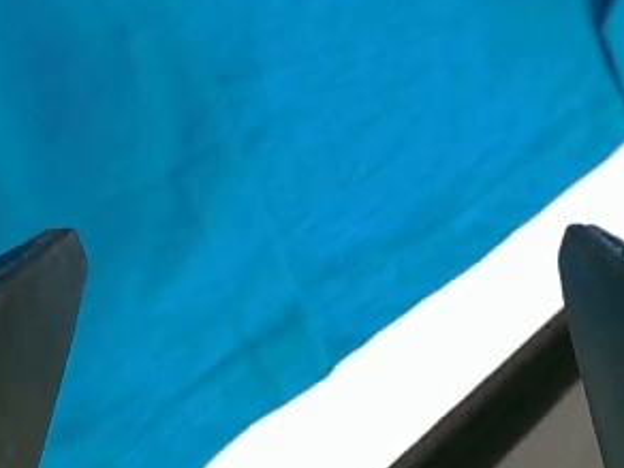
Input: Tell me how far into the scene the spot at pixel (466, 189) sits, measured from the camera. (in cm)
Output: 28
Input: Tell me how far into the scene the spot at pixel (1, 266) sits, measured from the camera. (in cm)
Output: 12
Input: Tell me how far into the scene the spot at pixel (460, 206) sits, measured from the camera. (in cm)
Output: 28
Input: Tell me how far into the scene the spot at pixel (103, 28) sits, measured from the camera. (in cm)
Output: 18
Input: Tell me how far into the scene the spot at pixel (285, 107) sits, measured from the camera. (in cm)
Output: 22
Input: Tell me how far into the scene the spot at pixel (396, 35) sits, measured from the camera. (in cm)
Output: 24
Input: Give me the depth of the spot at pixel (496, 69). (in cm)
Output: 27
